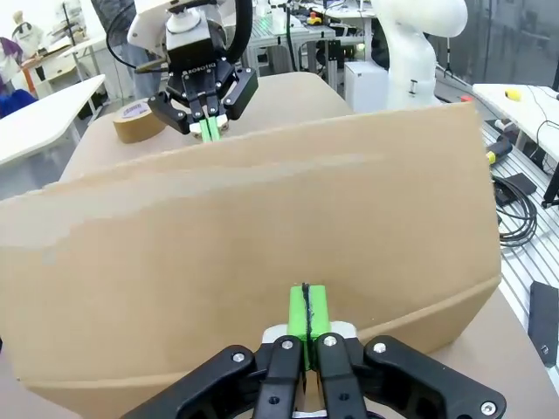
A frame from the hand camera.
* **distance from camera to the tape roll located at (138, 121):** 55.5 centimetres
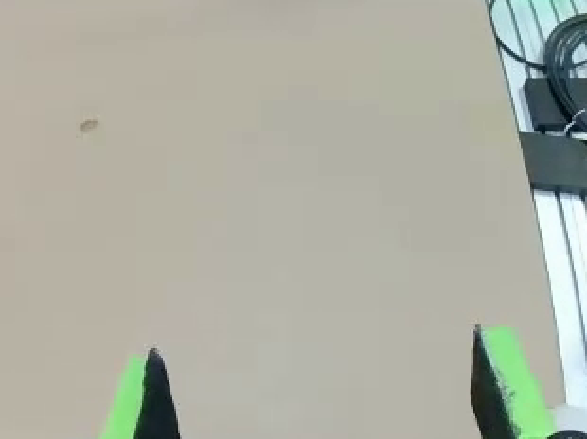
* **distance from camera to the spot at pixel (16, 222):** 50.9 centimetres
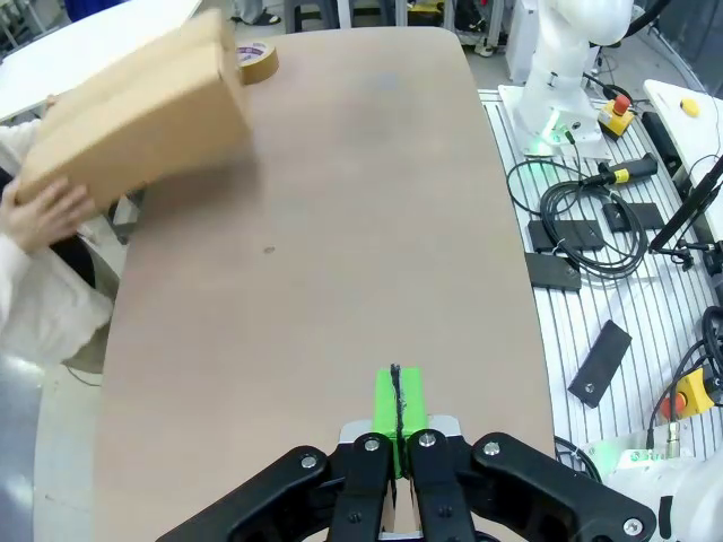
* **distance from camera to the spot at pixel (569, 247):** 67.2 centimetres
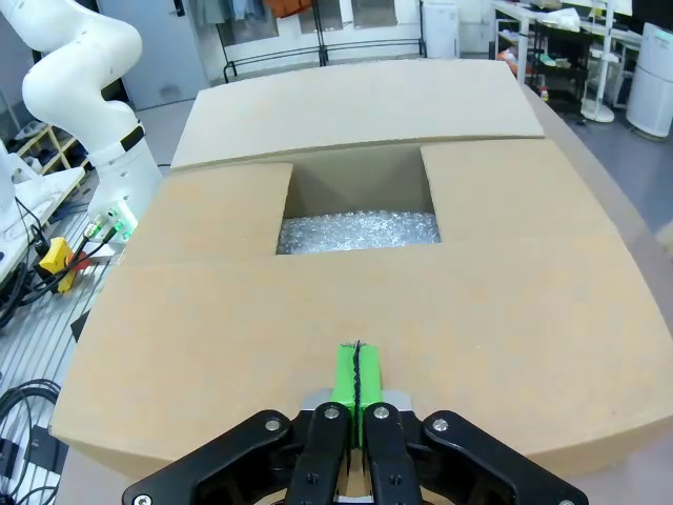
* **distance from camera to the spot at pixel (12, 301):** 52.5 centimetres
